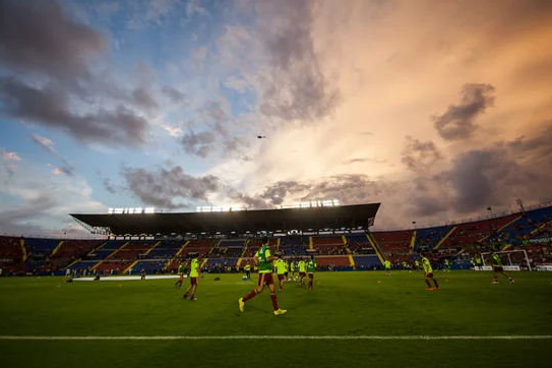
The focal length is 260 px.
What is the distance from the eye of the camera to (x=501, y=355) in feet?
13.4

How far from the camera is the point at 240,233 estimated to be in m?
64.4

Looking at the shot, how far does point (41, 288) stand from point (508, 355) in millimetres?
25439

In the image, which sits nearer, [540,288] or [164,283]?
[540,288]

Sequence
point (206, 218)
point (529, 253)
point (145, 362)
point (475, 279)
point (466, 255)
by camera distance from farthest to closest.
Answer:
point (206, 218), point (466, 255), point (529, 253), point (475, 279), point (145, 362)

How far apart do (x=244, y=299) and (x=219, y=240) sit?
192ft

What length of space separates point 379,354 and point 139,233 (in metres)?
70.4

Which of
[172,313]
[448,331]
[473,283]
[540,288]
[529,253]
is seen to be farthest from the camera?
[529,253]

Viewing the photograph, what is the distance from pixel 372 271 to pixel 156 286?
31622 millimetres

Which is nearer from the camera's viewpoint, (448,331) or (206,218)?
(448,331)

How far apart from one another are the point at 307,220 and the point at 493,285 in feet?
145

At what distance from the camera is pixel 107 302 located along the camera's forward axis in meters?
10.7

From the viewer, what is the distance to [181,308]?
8.89 m

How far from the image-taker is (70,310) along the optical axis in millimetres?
8537

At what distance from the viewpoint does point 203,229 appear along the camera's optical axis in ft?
204

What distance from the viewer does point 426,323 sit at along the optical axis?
6.11 meters

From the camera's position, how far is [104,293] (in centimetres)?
1457

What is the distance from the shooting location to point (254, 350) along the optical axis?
435 centimetres

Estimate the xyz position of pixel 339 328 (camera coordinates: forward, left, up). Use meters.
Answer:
(5.71, -1.38, -3.25)

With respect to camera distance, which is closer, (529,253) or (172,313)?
(172,313)

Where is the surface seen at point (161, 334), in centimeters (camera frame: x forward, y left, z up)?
(535, 248, -327)

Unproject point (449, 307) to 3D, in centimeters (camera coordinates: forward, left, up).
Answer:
(827, -546, -395)

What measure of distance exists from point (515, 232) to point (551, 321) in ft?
169
